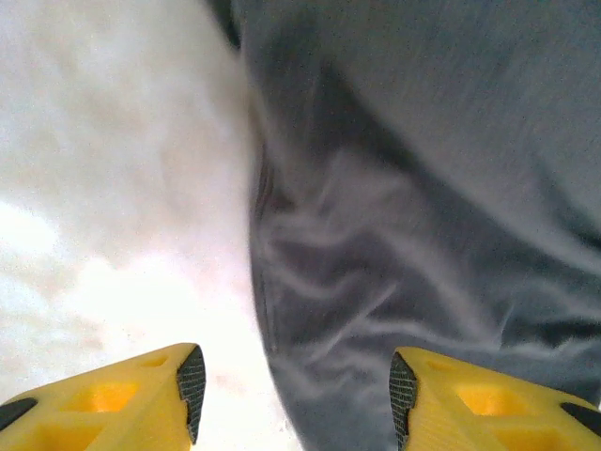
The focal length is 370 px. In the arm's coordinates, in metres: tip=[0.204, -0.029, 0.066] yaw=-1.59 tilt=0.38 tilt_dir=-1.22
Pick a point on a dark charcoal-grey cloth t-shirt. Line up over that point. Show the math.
Dark charcoal-grey cloth t-shirt: at (426, 216)
Going straight down, the gripper lands at: (245, 271)
Gap right in the image: about 0.079 m
Gap up in the image: about 0.017 m
Image right, in the arm's axes = (cos(yaw), sin(yaw)) = (cos(-1.59), sin(-1.59)) = (-0.019, -1.000)
Image up, in the arm's axes = (-sin(yaw), cos(yaw)) = (1.000, -0.019)
Move = gap right * image right + gap up * image up = 0.079 * (-0.019, -1.000) + 0.017 * (1.000, -0.019) = (0.015, -0.079) m
New position = tip + move = (0.204, -0.029) + (0.015, -0.079) = (0.219, -0.108) m
Distance to move = sqrt(0.015^2 + (-0.079)^2) = 0.080 m
Lined up before moving (within 0.02 m)? 0.080 >= 0.02, so no
